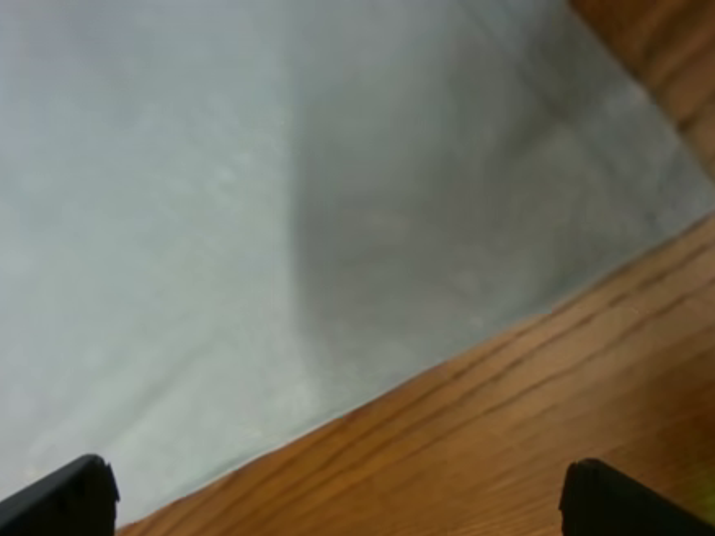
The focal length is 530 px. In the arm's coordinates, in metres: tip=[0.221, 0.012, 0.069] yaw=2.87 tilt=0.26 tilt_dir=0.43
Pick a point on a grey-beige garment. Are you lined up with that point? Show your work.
Grey-beige garment: pixel (191, 209)
Where the gripper would land: (391, 265)
Gap right in the image ≈ -0.062 m
Gap up in the image ≈ 0.012 m
Image right, in the arm's axes = (cos(yaw), sin(yaw)) = (cos(2.87), sin(2.87)) = (-0.963, 0.268)
Image up, in the arm's axes = (-sin(yaw), cos(yaw)) = (-0.268, -0.963)
Move = gap right × image right + gap up × image up = -0.062 × (-0.963, 0.268) + 0.012 × (-0.268, -0.963) = (0.056, -0.028) m
Goal = tip + move = (0.221, 0.012) + (0.056, -0.028) = (0.277, -0.016) m
Distance to move = √(0.056² + (-0.028)²) = 0.063 m
Lined up (within 0.02 m)? 0.063 ≥ 0.02, so no
